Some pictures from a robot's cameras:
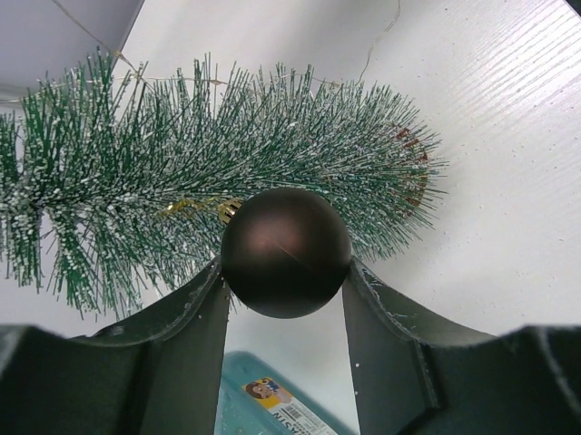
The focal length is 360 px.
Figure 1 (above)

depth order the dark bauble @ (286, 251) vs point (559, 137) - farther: Point (559, 137).
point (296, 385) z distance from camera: 42 cm.
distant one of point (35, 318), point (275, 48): Point (35, 318).
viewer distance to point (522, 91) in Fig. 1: 25 cm.
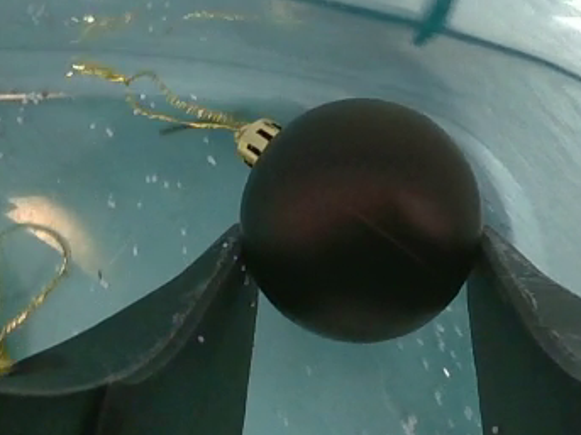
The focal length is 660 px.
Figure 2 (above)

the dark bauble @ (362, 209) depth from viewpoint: 12 cm.
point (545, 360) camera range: 8 cm.
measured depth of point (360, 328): 13 cm.
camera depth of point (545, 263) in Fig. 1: 25 cm.
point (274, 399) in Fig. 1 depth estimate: 37 cm.
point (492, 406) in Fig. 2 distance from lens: 11 cm.
